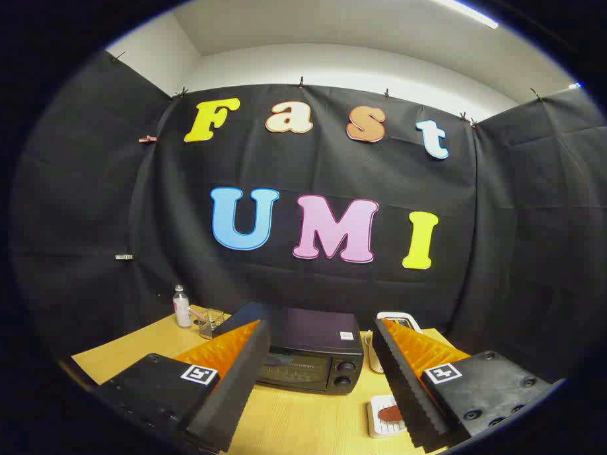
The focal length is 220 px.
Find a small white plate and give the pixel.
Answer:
(380, 429)

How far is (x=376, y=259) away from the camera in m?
0.911

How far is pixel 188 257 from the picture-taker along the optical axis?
0.911m

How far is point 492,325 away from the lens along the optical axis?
660 mm

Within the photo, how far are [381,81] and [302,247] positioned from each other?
4.205 ft

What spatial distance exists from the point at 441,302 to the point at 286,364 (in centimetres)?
93.0

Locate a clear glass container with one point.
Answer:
(211, 323)

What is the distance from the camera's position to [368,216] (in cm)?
92.4

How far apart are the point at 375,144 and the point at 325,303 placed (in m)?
0.897

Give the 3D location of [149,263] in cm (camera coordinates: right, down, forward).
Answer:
(-81.0, 20.2, 90.6)

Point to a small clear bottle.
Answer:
(181, 307)

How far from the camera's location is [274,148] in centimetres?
95.5

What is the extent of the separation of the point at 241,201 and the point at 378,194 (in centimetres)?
61.7

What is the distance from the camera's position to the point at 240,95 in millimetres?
983

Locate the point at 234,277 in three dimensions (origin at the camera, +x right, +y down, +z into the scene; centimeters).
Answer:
(-31.7, 25.3, 92.1)

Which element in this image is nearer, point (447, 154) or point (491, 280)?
point (491, 280)

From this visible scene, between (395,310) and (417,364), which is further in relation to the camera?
(395,310)

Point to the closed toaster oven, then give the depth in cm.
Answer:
(308,357), 35.4 cm

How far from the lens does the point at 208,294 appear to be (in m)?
0.914

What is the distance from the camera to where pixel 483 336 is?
2.227 ft
